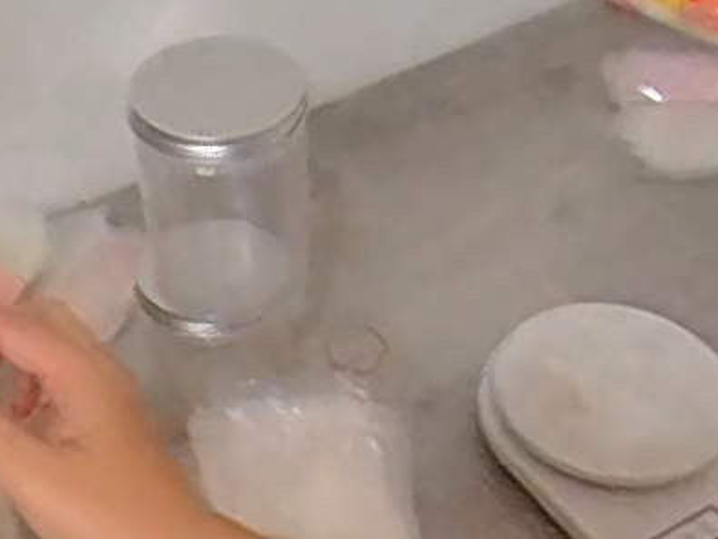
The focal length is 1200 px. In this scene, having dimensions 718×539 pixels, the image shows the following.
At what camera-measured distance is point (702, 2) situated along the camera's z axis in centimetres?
109.0

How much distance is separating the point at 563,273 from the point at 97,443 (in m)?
0.528

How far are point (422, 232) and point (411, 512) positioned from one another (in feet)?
0.755

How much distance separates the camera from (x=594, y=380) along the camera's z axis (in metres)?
0.747

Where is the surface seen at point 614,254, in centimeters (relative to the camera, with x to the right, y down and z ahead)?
(17.4, -0.9, 86.3)

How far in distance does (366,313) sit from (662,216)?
0.239 meters

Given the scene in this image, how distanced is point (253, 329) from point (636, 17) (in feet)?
1.748

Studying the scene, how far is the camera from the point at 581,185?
2.963ft

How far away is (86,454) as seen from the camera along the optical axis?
0.372 meters

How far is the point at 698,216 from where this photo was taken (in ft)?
2.949

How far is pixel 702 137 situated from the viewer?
3.293 feet

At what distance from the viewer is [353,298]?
0.803 m

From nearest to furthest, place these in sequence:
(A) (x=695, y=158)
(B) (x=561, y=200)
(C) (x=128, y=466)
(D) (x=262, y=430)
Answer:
(C) (x=128, y=466)
(D) (x=262, y=430)
(B) (x=561, y=200)
(A) (x=695, y=158)

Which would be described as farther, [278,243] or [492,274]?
[492,274]

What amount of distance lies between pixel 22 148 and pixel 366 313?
0.284 metres

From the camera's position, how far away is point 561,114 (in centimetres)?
96.2

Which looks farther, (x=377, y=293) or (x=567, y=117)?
(x=567, y=117)

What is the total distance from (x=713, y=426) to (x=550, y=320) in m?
0.113

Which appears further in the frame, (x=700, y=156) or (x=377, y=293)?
(x=700, y=156)

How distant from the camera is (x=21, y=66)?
81.5 cm

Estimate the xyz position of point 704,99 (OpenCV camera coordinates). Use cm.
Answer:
(27.4, -13.6, 102.3)

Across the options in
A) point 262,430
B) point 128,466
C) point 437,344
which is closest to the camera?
point 128,466

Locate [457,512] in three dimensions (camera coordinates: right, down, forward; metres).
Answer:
(0.055, 0.140, 0.699)
